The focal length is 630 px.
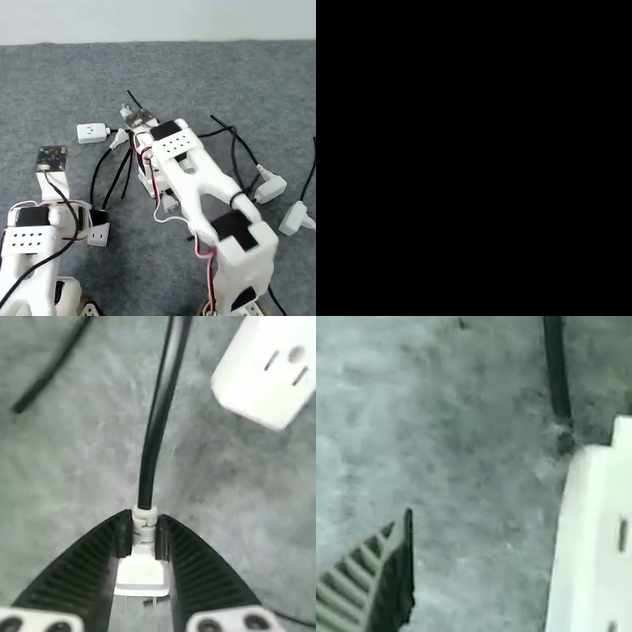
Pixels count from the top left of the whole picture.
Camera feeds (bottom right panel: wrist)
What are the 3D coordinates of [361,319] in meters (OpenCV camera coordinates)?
(-0.026, -0.035, 0.141)

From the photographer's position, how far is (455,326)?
0.466 ft

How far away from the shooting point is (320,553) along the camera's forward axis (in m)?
0.152

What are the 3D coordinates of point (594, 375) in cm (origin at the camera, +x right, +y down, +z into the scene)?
(2.8, -2.3, 14.6)

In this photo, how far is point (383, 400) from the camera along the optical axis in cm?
14.5

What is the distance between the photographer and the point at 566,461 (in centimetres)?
14.9

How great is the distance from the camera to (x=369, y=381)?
0.144 m

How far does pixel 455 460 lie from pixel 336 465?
0.028 m

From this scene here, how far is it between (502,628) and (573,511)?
1.48 inches

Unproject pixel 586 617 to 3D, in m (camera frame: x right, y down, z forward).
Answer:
(0.023, 0.029, 0.133)

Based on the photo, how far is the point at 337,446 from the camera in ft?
0.483

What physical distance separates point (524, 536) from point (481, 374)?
40 mm

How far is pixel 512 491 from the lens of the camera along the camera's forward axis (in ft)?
0.494

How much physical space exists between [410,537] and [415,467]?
0.032m

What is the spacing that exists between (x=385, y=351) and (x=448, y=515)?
41 mm

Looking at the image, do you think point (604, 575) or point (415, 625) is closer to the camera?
point (604, 575)

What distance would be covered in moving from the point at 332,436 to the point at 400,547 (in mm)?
45

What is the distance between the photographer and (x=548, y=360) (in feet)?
0.470

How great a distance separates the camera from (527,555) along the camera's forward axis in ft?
0.505
